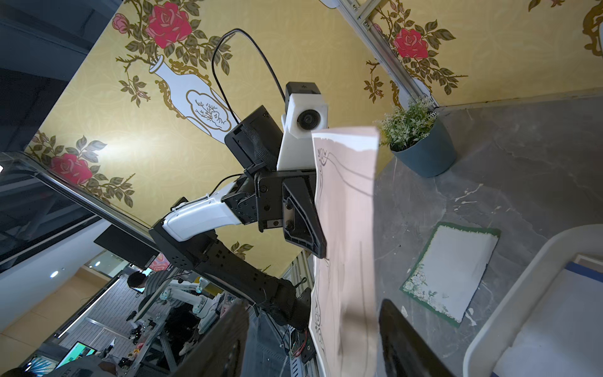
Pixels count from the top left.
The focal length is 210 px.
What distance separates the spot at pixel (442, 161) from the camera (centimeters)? 52.5cm
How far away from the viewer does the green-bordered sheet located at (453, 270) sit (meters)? 0.386m
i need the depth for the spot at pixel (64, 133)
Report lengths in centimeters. 62.7cm
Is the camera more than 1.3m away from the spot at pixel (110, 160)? No
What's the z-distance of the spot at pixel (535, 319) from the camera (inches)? 10.9in
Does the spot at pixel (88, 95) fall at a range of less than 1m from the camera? Yes
